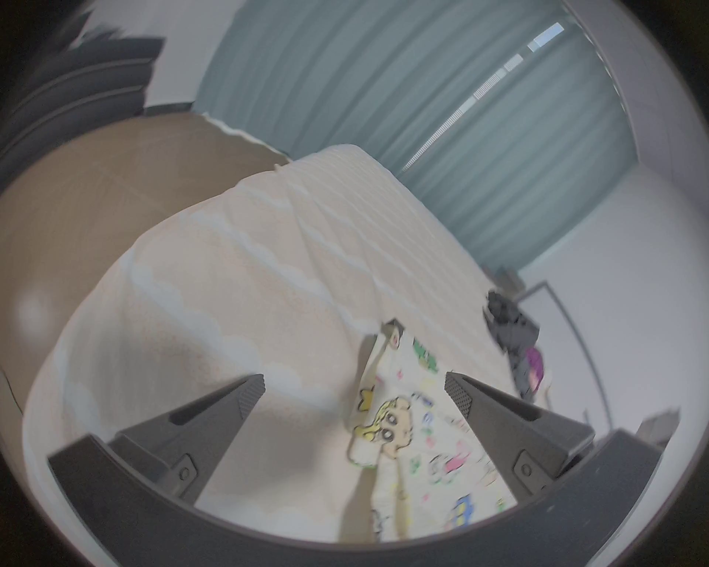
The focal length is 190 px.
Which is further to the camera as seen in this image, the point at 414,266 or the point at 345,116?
the point at 345,116

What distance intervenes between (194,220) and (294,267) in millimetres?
94

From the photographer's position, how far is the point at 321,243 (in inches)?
8.29

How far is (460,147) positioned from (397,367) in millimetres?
1492

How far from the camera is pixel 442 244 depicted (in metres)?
0.705

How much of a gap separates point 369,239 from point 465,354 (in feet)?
0.806

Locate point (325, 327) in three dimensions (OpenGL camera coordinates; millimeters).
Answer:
(-22, -35, -149)

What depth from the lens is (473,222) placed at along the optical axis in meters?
1.389

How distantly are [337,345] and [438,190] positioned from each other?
1472 mm

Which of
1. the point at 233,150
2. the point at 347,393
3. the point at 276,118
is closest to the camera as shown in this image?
the point at 347,393

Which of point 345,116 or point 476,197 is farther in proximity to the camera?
point 476,197

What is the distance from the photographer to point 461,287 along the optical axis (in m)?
0.531

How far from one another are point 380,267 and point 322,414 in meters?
0.199

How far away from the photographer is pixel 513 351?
1.658 ft

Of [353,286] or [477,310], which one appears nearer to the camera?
[353,286]

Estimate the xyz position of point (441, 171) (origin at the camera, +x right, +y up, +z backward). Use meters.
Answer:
(0.619, 0.790, -1.163)

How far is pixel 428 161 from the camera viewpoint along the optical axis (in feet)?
3.715

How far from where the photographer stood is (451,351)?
0.254 metres

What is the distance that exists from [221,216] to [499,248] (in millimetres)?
2057

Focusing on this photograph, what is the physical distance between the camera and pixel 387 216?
435 mm

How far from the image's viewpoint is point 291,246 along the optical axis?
17.5 centimetres

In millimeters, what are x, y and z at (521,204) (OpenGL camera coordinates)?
(1397, 657, -1207)

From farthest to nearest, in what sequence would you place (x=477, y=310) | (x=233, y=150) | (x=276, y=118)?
(x=276, y=118) > (x=233, y=150) > (x=477, y=310)
